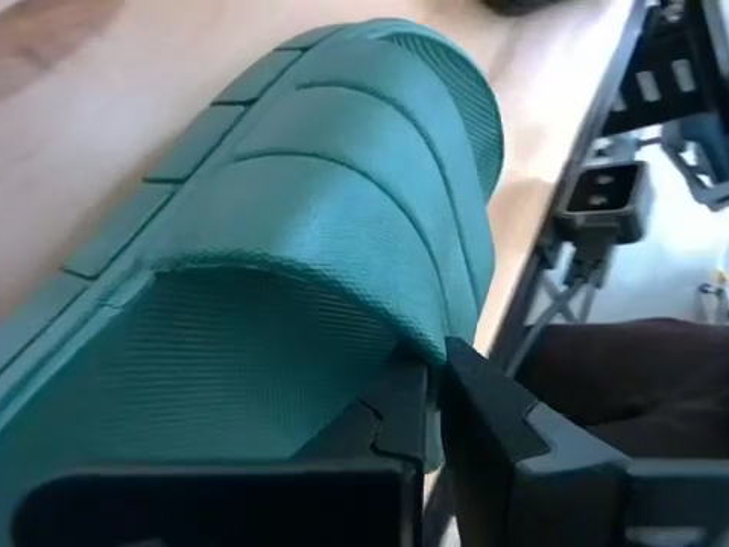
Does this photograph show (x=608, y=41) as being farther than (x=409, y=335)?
Yes

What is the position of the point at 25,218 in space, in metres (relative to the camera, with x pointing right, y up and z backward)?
(-0.096, 0.016, -0.145)

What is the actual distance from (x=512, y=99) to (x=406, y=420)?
0.277 metres

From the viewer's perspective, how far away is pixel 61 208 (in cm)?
15.1

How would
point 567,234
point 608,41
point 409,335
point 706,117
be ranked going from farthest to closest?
point 706,117 > point 608,41 > point 567,234 > point 409,335

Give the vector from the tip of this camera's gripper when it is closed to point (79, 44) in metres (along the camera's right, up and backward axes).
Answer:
(-0.103, 0.089, -0.046)

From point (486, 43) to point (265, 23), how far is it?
0.146 meters

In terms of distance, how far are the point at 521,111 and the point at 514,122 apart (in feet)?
0.038

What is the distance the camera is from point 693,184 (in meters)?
2.256

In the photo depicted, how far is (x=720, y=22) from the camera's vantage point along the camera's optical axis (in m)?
0.565

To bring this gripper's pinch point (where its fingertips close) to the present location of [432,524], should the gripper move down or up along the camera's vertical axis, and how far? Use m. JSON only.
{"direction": "down", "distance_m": 0.107}

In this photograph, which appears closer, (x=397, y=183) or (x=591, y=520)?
(x=591, y=520)

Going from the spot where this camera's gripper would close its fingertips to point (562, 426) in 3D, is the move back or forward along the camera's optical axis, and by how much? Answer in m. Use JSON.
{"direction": "back", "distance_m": 0.044}

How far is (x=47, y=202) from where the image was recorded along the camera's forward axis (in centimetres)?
14.9

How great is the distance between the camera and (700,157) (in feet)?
7.032

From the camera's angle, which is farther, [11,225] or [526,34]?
[526,34]

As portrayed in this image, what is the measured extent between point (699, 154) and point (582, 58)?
228.2 cm

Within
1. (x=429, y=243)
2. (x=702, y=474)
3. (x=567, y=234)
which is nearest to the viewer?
(x=702, y=474)

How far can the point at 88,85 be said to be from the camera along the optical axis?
155 millimetres

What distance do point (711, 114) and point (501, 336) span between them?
58.4 cm

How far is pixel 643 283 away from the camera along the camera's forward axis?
2624 mm

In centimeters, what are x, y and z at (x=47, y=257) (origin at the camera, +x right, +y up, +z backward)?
(-9.2, 0.5, -14.9)

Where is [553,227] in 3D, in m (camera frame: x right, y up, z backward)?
(0.120, 0.029, -0.305)

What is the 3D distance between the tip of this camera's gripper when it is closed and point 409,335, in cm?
2.0

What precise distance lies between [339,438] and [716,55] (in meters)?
0.738

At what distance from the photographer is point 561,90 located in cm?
33.7

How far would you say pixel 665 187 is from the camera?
2878mm
